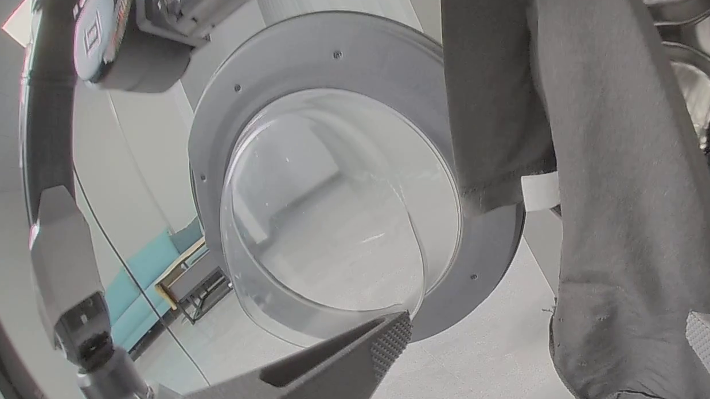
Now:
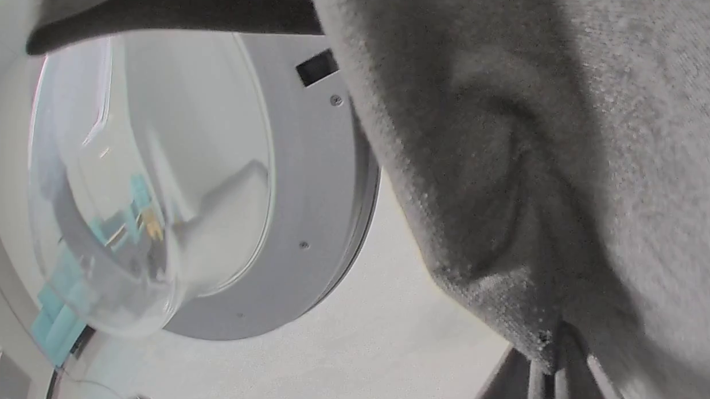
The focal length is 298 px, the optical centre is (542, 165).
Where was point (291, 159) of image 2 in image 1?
[474, 225]
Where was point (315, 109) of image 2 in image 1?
hidden
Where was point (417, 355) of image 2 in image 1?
[515, 353]
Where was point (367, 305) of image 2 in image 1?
[466, 315]
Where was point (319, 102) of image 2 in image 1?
hidden
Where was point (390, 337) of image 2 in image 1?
[490, 340]
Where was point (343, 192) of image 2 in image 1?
[505, 243]
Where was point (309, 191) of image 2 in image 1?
[483, 243]
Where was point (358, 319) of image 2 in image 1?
[459, 326]
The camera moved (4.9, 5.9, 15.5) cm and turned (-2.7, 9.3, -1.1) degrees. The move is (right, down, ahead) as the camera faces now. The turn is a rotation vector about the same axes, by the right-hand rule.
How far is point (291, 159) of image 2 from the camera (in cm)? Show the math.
Match in image 1: (474, 225)
Lens distortion: too large to triangulate
Depth by eye ≈ 18.3 cm
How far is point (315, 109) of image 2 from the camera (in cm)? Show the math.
Match in image 1: hidden, so can't triangulate
Depth by eye ≈ 18.0 cm
